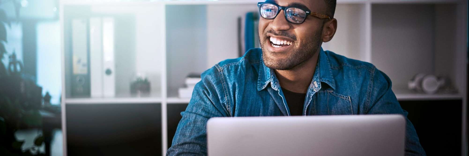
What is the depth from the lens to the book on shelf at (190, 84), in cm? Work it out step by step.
Edges: (196, 72), (181, 98)
Physical size across the line of sight ≈ 19.0 cm
Apparent size = sqrt((196 - 181)^2 + (98 - 72)^2) = 30 px
Focal length ≈ 330 px
Depth = focal length * physical size / apparent size = 330 * 19.0 / 30 = 209.0 cm
